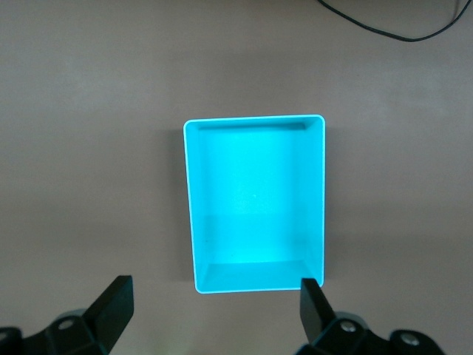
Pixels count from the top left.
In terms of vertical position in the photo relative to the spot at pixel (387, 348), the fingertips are further up.
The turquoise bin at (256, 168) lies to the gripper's right.
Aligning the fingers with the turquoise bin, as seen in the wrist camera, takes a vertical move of 1.2 inches up.
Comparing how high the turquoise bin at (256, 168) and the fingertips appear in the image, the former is higher.
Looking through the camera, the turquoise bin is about 23.6 inches away.
